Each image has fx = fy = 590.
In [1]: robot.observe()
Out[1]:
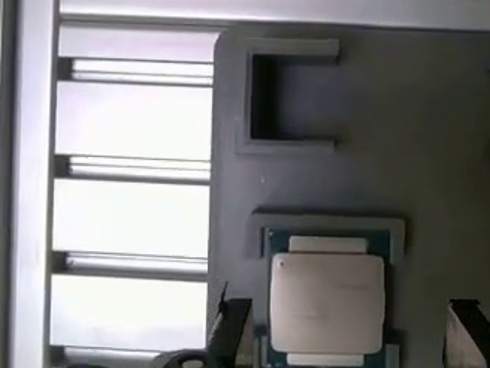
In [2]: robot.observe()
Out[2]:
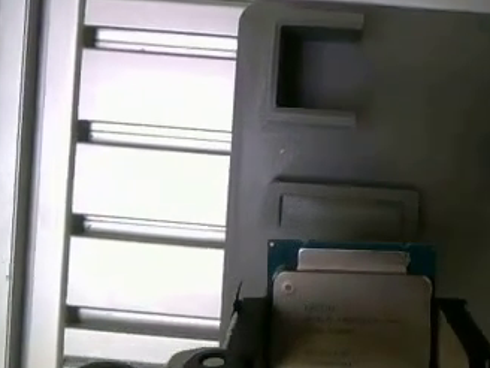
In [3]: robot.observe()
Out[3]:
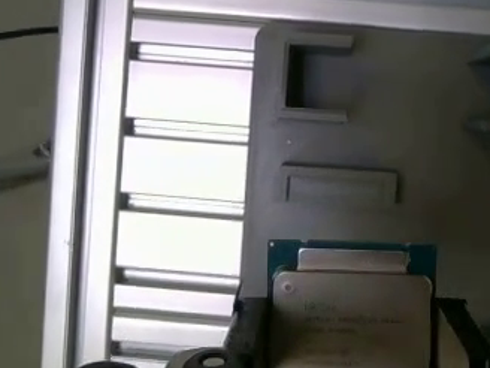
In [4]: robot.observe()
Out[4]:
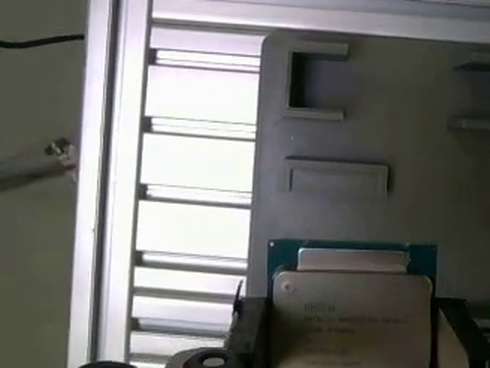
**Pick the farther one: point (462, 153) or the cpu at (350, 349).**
Point (462, 153).

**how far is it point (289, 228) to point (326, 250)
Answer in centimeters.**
17.8 cm.

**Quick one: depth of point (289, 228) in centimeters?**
33.9 cm.

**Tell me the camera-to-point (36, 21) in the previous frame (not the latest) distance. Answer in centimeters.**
117.5 cm.

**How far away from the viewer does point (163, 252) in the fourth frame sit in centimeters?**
36.0 cm.

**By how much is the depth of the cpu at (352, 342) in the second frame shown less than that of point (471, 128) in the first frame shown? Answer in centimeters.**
6.3 cm.

